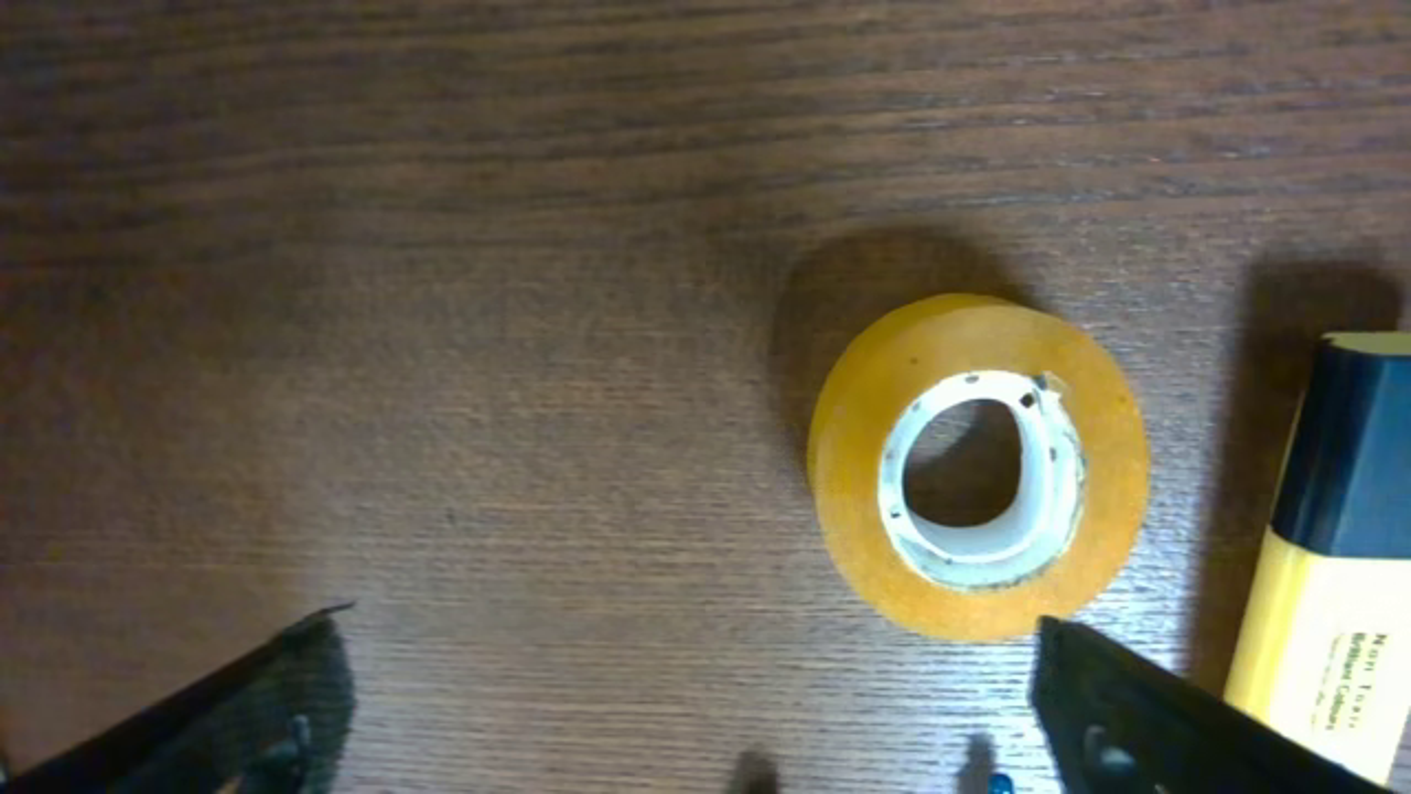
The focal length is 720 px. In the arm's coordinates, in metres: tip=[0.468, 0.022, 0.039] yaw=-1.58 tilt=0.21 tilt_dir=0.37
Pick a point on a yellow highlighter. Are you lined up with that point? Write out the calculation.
Yellow highlighter: pixel (1319, 673)
Going straight down, the gripper lands at: (718, 515)
Gap right in the image ≈ 0.104 m
Gap up in the image ≈ -0.018 m
Image right, in the arm's axes = (cos(yaw), sin(yaw)) = (cos(-1.58), sin(-1.58)) = (-0.009, -1.000)
Image up, in the arm's axes = (-sin(yaw), cos(yaw)) = (1.000, -0.009)
Move = gap right * image right + gap up * image up = 0.104 * (-0.009, -1.000) + (-0.018) * (1.000, -0.009) = (-0.019, -0.104) m
Goal = tip + move = (0.468, 0.022) + (-0.019, -0.104) = (0.449, -0.082) m
Distance to move = sqrt((-0.019)^2 + (-0.104)^2) = 0.106 m
Lined up (within 0.02 m)? 0.106 >= 0.02, so no
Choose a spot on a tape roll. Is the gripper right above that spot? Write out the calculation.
Tape roll: pixel (966, 583)
Going straight down, the gripper lands at: (718, 515)
Gap right in the image ≈ 0.043 m
Gap up in the image ≈ -0.004 m
Image right, in the arm's axes = (cos(yaw), sin(yaw)) = (cos(-1.58), sin(-1.58)) = (-0.009, -1.000)
Image up, in the arm's axes = (-sin(yaw), cos(yaw)) = (1.000, -0.009)
Move = gap right * image right + gap up * image up = 0.043 * (-0.009, -1.000) + (-0.004) * (1.000, -0.009) = (-0.004, -0.043) m
Goal = tip + move = (0.468, 0.022) + (-0.004, -0.043) = (0.464, -0.021) m
Distance to move = sqrt((-0.004)^2 + (-0.043)^2) = 0.043 m
Lined up (within 0.02 m)? 0.043 >= 0.02, so no
